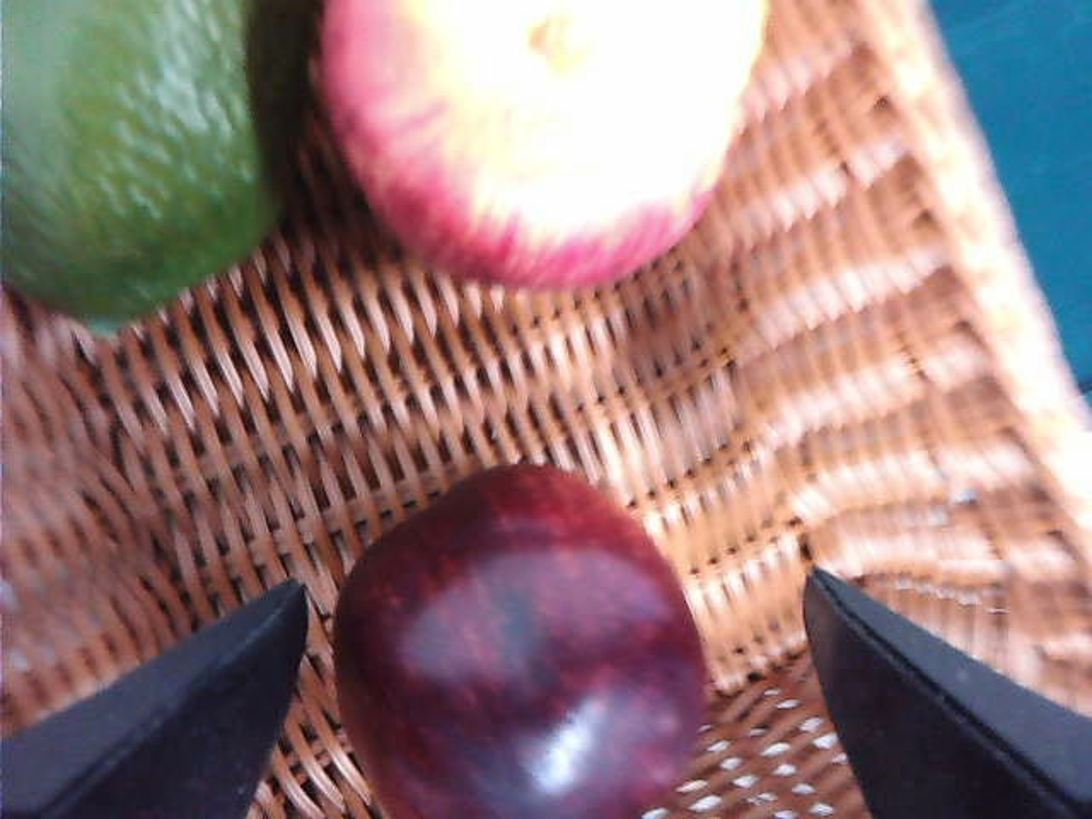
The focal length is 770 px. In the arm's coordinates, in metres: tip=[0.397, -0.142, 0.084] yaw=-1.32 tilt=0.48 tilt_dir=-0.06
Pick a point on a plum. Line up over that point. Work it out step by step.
Plum: pixel (522, 647)
Going straight down, the gripper lands at: (565, 596)
Gap right in the picture: about -0.008 m
Gap up in the picture: about -0.005 m
Picture right, in the arm's axes = (cos(yaw), sin(yaw)) = (cos(-1.32), sin(-1.32)) = (0.248, -0.969)
Picture up, in the arm's axes = (-sin(yaw), cos(yaw)) = (0.969, 0.248)
Move = gap right * picture right + gap up * picture up = -0.008 * (0.248, -0.969) + (-0.005) * (0.969, 0.248) = (-0.007, 0.007) m
Goal = tip + move = (0.397, -0.142) + (-0.007, 0.007) = (0.390, -0.135) m
Length of the move = sqrt((-0.007)^2 + 0.007^2) = 0.010 m
Lined up before the move (within 0.02 m)? 0.010 < 0.02, so yes
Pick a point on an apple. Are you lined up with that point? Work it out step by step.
Apple: pixel (540, 130)
Going straight down, the gripper lands at: (565, 596)
Gap right in the picture: about -0.005 m
Gap up in the picture: about 0.067 m
Picture right, in the arm's axes = (cos(yaw), sin(yaw)) = (cos(-1.32), sin(-1.32)) = (0.248, -0.969)
Picture up, in the arm's axes = (-sin(yaw), cos(yaw)) = (0.969, 0.248)
Move = gap right * picture right + gap up * picture up = -0.005 * (0.248, -0.969) + 0.067 * (0.969, 0.248) = (0.064, 0.021) m
Goal = tip + move = (0.397, -0.142) + (0.064, 0.021) = (0.461, -0.121) m
Length of the move = sqrt(0.064^2 + 0.021^2) = 0.067 m
Lined up (within 0.02 m)? 0.067 >= 0.02, so no
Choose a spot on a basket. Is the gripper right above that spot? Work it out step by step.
Basket: pixel (853, 429)
Going straight down, the gripper lands at: (565, 596)
Gap right in the picture: about 0.066 m
Gap up in the picture: about 0.028 m
Picture right, in the arm's axes = (cos(yaw), sin(yaw)) = (cos(-1.32), sin(-1.32)) = (0.248, -0.969)
Picture up, in the arm's axes = (-sin(yaw), cos(yaw)) = (0.969, 0.248)
Move = gap right * picture right + gap up * picture up = 0.066 * (0.248, -0.969) + 0.028 * (0.969, 0.248) = (0.043, -0.057) m
Goal = tip + move = (0.397, -0.142) + (0.043, -0.057) = (0.440, -0.199) m
Length of the move = sqrt(0.043^2 + (-0.057)^2) = 0.071 m
Lined up (within 0.02 m)? 0.071 >= 0.02, so no
